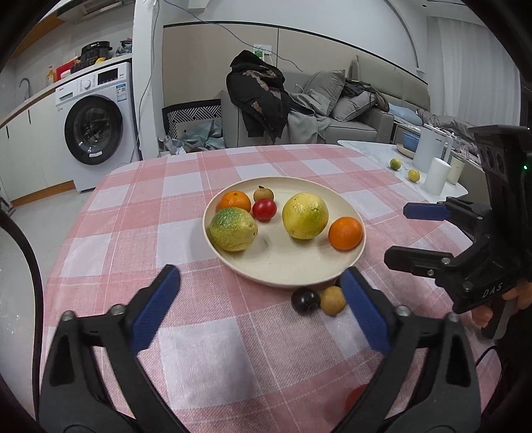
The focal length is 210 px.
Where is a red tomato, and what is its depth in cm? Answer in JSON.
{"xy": [265, 209], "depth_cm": 25.5}
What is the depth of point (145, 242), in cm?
22.6
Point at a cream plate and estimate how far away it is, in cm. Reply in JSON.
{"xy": [279, 260], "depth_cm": 21.5}
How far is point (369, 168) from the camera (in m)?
0.45
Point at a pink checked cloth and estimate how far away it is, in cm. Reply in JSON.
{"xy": [231, 358], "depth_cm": 13.0}
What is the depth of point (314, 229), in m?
0.21
